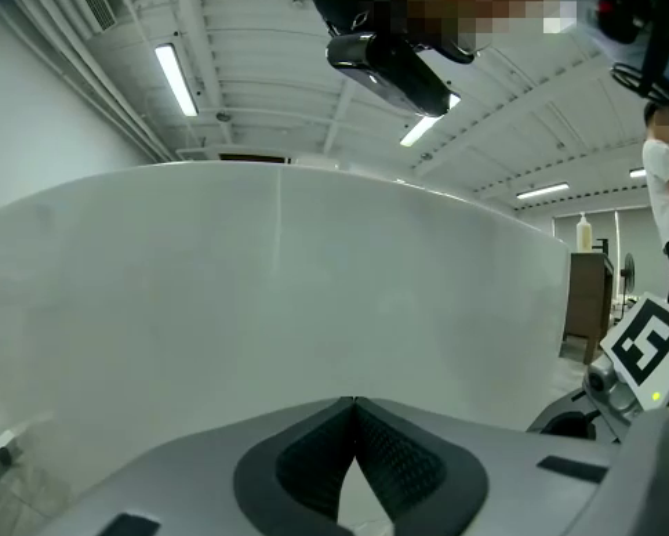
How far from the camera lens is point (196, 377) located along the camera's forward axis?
199 millimetres

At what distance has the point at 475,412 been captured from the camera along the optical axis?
0.27 meters

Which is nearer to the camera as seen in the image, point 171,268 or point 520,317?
point 171,268

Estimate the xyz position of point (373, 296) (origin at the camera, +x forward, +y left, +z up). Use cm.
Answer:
(24.2, -4.6, -3.3)

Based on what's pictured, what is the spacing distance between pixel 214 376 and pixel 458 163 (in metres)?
4.72

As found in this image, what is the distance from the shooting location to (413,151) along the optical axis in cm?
346.0

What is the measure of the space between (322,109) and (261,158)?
1.61 metres

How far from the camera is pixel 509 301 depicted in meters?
0.28

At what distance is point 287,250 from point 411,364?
21.6 cm

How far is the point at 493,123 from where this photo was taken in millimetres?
2151

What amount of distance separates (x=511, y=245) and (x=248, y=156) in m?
4.43

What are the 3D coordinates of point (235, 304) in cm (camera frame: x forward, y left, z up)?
(21.2, 10.7, -3.8)

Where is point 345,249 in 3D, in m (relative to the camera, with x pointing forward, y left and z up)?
(0.234, -0.012, 0.021)

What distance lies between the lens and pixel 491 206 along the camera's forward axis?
15.049ft

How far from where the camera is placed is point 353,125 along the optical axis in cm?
300.3

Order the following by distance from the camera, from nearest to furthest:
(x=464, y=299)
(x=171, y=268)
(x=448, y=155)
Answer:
(x=171, y=268) < (x=464, y=299) < (x=448, y=155)

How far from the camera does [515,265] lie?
0.28 metres

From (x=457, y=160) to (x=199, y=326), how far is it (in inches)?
180.75

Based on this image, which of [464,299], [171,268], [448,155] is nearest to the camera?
[171,268]

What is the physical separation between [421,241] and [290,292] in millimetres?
169

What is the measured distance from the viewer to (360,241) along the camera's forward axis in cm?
23.6

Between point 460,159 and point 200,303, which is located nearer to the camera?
point 200,303

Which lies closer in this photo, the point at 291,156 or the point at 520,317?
the point at 520,317
